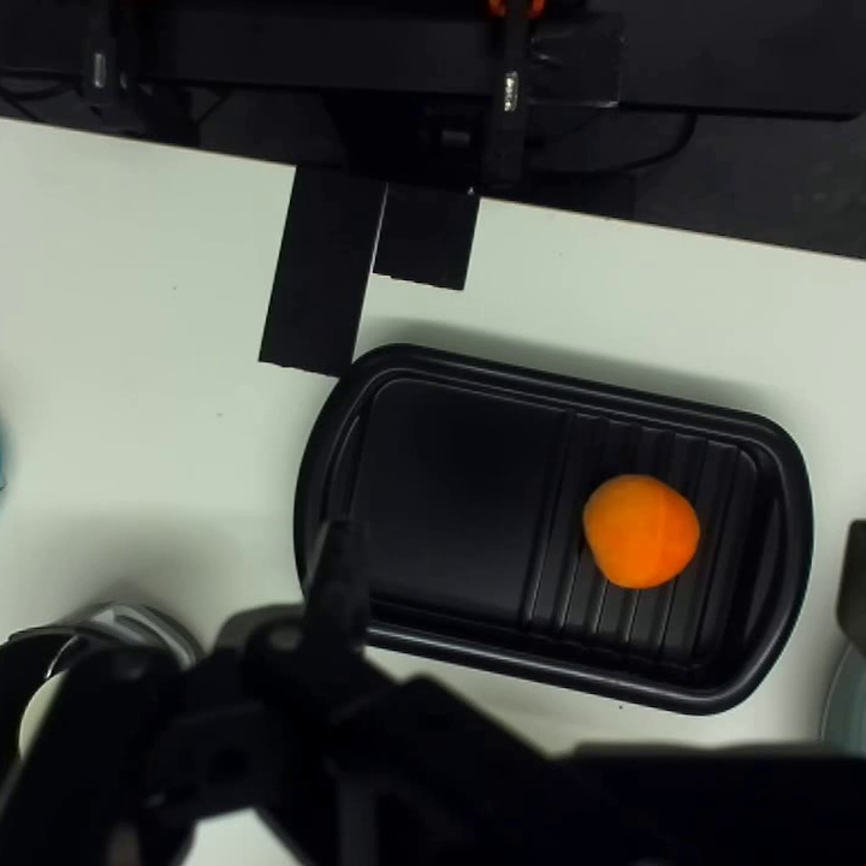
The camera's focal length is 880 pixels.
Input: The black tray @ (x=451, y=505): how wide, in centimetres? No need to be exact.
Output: 16 cm
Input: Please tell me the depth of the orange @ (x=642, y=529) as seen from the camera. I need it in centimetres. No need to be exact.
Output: 43 cm
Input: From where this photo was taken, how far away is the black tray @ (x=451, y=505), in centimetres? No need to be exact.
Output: 48 cm
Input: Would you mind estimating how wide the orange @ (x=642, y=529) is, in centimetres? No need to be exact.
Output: 6 cm
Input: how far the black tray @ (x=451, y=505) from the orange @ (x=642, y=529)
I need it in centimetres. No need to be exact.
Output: 10 cm
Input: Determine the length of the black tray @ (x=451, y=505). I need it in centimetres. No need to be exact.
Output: 27 cm
